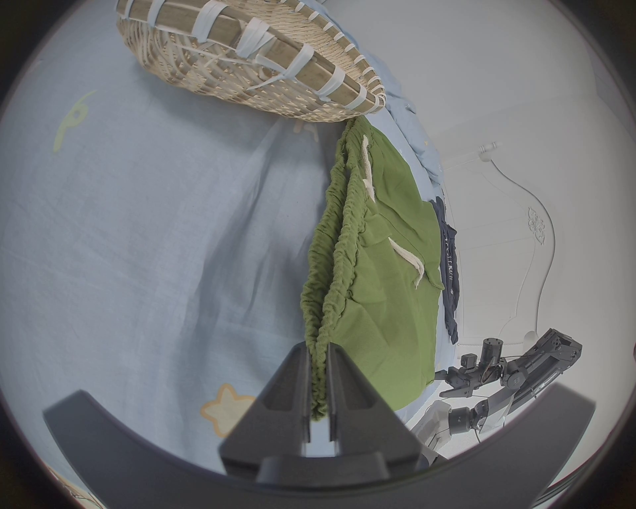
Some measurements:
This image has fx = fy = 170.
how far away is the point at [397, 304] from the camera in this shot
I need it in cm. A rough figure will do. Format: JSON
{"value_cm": 14}

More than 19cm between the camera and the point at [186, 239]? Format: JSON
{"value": false}

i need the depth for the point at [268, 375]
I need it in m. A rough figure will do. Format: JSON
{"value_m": 0.10}

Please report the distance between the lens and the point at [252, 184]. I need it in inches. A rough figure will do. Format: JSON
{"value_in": 4}

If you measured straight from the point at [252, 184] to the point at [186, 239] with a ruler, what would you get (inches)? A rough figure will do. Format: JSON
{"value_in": 2}

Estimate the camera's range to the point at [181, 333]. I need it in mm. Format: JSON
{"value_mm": 70}

